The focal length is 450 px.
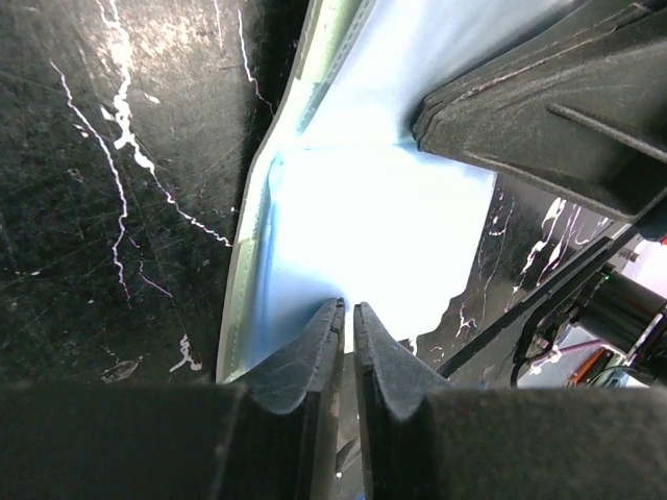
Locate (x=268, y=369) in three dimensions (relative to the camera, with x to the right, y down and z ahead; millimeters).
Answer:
(-13, 23, 88)

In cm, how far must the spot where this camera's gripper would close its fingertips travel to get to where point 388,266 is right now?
2.5

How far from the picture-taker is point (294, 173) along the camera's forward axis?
4.55 inches

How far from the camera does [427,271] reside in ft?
0.61

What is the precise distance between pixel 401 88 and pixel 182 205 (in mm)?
65

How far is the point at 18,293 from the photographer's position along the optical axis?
0.291 ft

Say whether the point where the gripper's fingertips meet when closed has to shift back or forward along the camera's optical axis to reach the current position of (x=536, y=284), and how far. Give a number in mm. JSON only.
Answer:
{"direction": "forward", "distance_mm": 170}

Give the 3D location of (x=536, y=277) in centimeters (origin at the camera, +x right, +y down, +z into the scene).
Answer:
(14.3, 1.9, 31.1)

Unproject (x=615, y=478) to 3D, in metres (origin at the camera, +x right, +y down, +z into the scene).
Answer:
(0.019, 0.015, 0.029)

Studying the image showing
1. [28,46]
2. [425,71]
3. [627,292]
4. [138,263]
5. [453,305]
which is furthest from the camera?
[627,292]

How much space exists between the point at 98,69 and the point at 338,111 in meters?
0.06

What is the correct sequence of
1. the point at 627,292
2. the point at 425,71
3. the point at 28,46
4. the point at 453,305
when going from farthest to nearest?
the point at 627,292 > the point at 453,305 > the point at 425,71 > the point at 28,46

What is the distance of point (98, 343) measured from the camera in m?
0.11

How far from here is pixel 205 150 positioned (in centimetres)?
9.8

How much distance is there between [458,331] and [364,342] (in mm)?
172

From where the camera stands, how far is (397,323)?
19.3 centimetres

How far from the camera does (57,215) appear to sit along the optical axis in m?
0.09

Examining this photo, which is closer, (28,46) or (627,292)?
(28,46)

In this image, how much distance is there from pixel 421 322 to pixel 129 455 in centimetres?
18.5

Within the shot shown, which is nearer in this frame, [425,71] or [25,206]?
[25,206]

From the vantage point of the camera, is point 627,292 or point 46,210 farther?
point 627,292

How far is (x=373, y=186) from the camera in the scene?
0.447ft

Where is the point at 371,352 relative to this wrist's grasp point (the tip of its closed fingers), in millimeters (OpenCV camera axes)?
(4, 3, -53)

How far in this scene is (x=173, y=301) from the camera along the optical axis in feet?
0.38

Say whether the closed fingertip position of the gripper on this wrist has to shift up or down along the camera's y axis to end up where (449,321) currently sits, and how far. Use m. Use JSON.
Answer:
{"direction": "down", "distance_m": 0.020}

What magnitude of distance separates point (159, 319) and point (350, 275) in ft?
0.20

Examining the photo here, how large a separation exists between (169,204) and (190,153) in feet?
0.04
